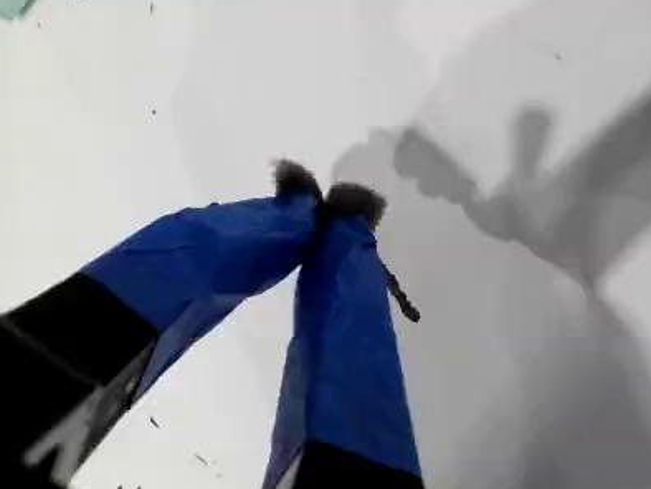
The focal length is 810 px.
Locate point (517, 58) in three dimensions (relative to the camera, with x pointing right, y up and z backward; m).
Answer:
(0.032, 0.031, -0.140)

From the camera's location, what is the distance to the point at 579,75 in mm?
135

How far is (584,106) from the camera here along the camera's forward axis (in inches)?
5.31

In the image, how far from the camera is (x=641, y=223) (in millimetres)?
133

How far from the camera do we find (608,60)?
13.1 cm

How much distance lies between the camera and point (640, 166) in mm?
132

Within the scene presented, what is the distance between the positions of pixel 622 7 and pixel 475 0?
0.98 inches

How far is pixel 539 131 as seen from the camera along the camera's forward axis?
5.50 inches

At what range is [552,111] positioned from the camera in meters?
0.138

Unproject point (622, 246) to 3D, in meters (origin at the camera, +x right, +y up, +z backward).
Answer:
(0.049, -0.001, -0.136)

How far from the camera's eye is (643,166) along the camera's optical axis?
13.2 cm

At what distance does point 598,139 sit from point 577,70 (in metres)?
0.012

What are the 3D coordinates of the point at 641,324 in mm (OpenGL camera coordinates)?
(53, -13, -136)

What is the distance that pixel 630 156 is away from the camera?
0.132 meters

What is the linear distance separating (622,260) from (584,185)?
14mm
